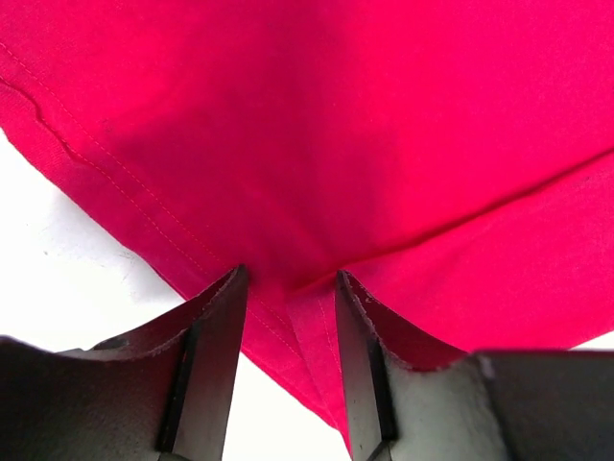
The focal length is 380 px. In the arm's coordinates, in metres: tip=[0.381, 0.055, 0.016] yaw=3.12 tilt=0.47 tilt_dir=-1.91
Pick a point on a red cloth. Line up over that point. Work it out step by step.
Red cloth: at (416, 146)
Spot straight below the gripper: (289, 270)
Offset right in the picture ≈ 0.049 m
Offset up in the picture ≈ 0.049 m
Picture right, in the arm's axes = (cos(yaw), sin(yaw)) = (cos(3.12), sin(3.12)) = (-1.000, 0.022)
Picture up, in the arm's axes = (-sin(yaw), cos(yaw)) = (-0.022, -1.000)
Move = offset right * picture right + offset up * picture up = 0.049 * (-1.000, 0.022) + 0.049 * (-0.022, -1.000) = (-0.050, -0.048) m
Goal = tip + move = (0.381, 0.055) + (-0.050, -0.048) = (0.331, 0.007) m
Distance to move = sqrt((-0.050)^2 + (-0.048)^2) = 0.069 m
Lined up before moving (within 0.02 m)? 0.069 >= 0.02, so no
